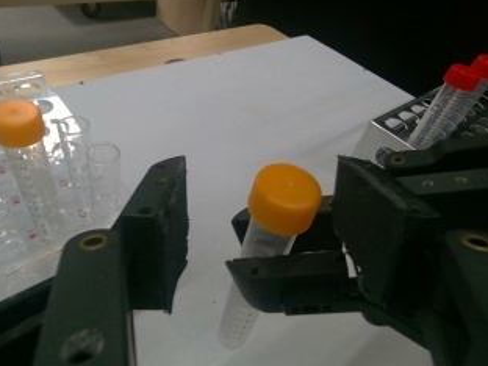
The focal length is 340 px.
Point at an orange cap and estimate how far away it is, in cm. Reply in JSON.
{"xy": [285, 194], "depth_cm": 9.2}
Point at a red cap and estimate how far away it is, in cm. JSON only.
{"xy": [462, 77], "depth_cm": 23.0}
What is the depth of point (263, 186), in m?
0.093
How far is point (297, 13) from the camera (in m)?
1.232
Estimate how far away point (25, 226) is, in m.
0.163
